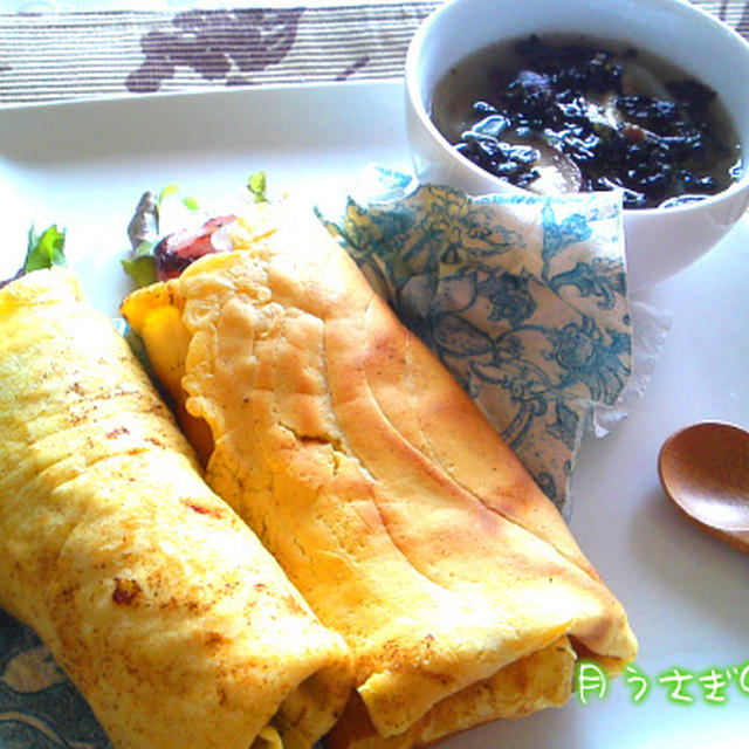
Q1. Width of the folded crepe at (375, 486) please.
a) 179 millimeters
b) 39 millimeters
c) 65 millimeters
d) 108 millimeters
A1. c)

Q2. What's the camera depth reading for the green lettuce leaf at (45, 248)?
a) 199 millimeters
b) 428 millimeters
c) 629 millimeters
d) 292 millimeters
A2. b)

